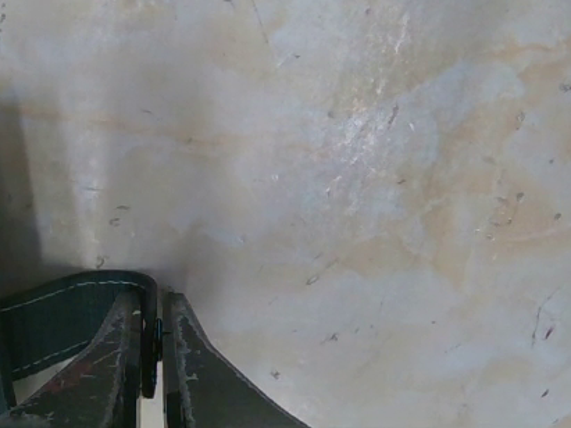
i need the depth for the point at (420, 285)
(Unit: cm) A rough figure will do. about 15 cm
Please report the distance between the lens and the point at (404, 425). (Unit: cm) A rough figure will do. about 17 cm
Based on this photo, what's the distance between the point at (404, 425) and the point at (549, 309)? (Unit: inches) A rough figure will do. about 2 in
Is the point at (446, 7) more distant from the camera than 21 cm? no
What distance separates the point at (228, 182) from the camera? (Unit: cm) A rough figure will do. about 14 cm
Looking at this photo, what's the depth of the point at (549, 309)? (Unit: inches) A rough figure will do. about 6 in
